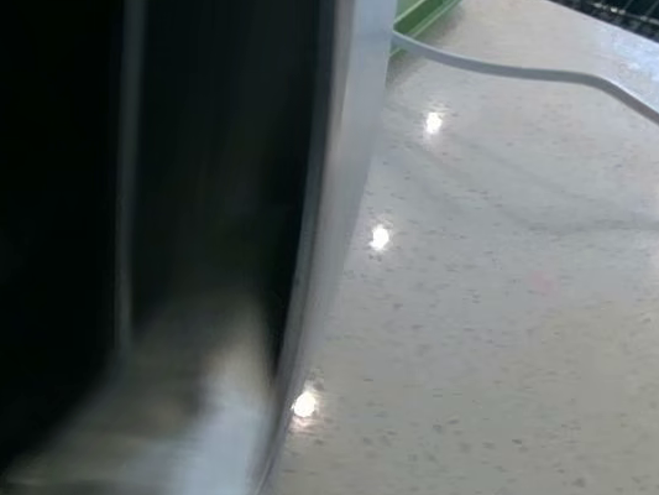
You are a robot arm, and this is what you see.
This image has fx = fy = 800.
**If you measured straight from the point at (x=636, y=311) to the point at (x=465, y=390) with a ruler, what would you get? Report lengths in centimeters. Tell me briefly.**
As the crow flies, the point at (x=636, y=311) to the point at (x=465, y=390) is 11.8 cm.

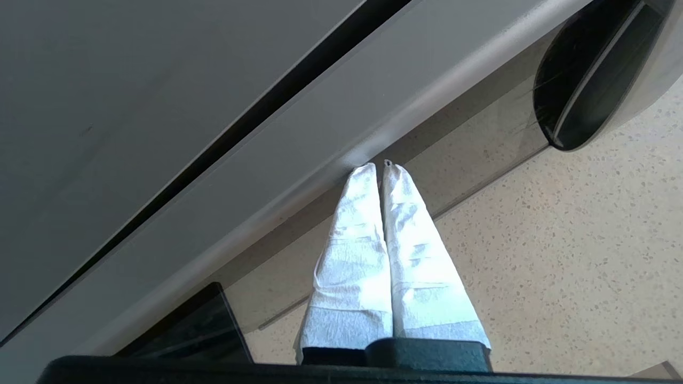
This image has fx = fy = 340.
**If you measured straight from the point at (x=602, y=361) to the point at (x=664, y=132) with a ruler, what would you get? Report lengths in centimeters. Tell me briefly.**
As the crow flies, the point at (x=602, y=361) to the point at (x=664, y=132) is 21.4 cm.

